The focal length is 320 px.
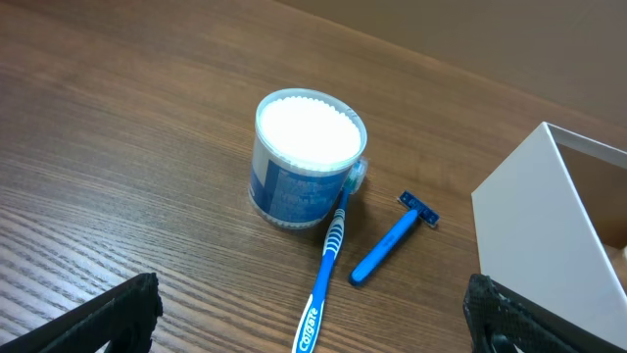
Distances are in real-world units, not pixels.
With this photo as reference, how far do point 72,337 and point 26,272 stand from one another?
0.190m

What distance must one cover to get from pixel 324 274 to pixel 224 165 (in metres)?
0.132

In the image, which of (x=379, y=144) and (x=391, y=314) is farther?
(x=379, y=144)

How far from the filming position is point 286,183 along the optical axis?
0.723 ft

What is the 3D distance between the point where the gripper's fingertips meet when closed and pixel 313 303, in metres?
0.138

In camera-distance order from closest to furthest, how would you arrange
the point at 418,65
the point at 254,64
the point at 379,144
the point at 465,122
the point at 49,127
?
the point at 49,127 → the point at 379,144 → the point at 254,64 → the point at 465,122 → the point at 418,65

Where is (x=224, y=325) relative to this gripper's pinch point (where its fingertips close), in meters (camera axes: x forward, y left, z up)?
(0.109, 0.057, -0.061)

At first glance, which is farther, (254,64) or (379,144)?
(254,64)

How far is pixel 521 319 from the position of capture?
70 mm

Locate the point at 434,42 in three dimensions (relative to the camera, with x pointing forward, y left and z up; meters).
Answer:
(0.542, -0.205, 0.231)

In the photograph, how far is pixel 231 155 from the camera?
0.981 feet

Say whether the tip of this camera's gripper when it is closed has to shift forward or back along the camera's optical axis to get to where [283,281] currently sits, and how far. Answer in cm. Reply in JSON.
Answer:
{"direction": "forward", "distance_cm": 13.6}

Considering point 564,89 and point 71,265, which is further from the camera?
point 564,89

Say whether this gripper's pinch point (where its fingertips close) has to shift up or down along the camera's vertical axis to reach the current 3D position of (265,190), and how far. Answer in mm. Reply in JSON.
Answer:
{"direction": "up", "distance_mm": 24}

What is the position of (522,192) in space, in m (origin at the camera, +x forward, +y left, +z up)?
(0.263, -0.173, -0.013)

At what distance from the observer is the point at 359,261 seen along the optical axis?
0.259 metres

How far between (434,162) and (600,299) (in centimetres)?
21.5

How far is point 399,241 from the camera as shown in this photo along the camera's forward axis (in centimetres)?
28.0

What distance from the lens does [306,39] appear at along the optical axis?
48.9 cm

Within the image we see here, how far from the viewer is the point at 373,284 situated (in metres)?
0.248

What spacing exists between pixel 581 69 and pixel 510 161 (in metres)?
0.376

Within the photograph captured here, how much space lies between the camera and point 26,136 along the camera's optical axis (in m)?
0.260

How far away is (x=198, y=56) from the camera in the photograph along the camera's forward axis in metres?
0.393

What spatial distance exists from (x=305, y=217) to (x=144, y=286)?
0.552 ft

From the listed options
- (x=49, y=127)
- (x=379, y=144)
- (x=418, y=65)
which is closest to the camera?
(x=49, y=127)

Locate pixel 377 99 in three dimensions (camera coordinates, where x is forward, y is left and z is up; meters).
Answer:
(0.425, -0.084, 0.104)

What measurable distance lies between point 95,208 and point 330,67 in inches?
13.31
